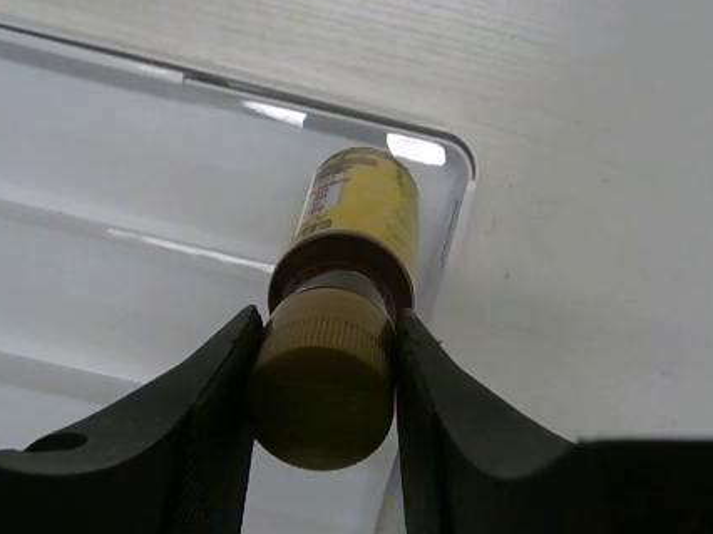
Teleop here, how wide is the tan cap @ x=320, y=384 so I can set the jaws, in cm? About 2.6 cm.
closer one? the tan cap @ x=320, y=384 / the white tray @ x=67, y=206 The tan cap, by the look of it.
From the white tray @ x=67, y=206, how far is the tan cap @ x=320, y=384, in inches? ~9.9 in
